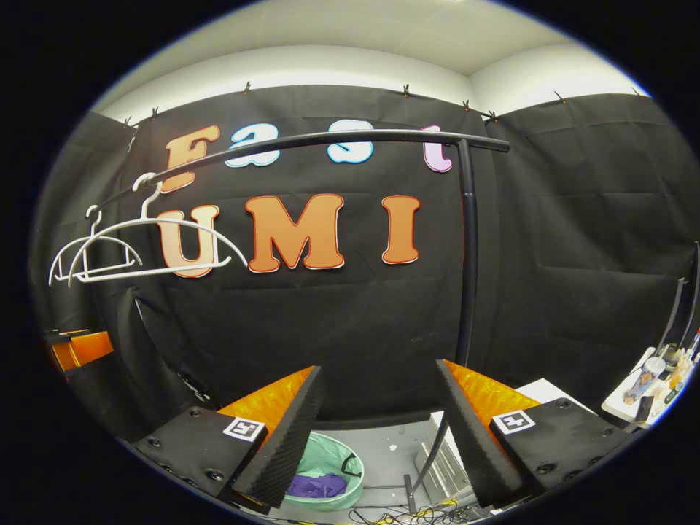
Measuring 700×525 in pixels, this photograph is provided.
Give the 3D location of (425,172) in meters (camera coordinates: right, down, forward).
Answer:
(0.332, -0.467, 0.946)

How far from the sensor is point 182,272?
811 millimetres

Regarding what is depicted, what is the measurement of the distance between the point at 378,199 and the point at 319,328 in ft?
2.16

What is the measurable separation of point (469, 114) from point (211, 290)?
1.72 metres

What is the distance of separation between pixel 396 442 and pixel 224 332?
121.3 centimetres

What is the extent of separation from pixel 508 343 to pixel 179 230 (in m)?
1.69

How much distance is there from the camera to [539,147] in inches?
29.12

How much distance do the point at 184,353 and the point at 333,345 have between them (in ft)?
2.51

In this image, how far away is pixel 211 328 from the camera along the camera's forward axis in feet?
2.83

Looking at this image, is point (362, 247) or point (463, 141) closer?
point (463, 141)

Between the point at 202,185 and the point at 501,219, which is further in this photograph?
the point at 501,219

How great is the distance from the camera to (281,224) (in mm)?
860

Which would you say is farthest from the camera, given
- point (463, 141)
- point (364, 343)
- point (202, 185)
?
point (364, 343)

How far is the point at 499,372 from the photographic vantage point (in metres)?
0.99

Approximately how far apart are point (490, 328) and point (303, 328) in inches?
38.56

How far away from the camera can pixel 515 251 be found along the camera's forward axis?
946 mm

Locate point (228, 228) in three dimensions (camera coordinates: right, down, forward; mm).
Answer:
(-476, -151, 816)

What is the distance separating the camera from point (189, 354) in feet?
2.83

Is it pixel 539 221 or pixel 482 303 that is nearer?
pixel 539 221

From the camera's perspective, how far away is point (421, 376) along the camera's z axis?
108.1cm

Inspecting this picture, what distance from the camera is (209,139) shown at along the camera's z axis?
29.89 inches

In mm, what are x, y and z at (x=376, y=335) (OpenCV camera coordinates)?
(115, 374, 996)

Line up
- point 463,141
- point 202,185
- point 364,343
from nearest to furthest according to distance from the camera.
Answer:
point 463,141 → point 202,185 → point 364,343
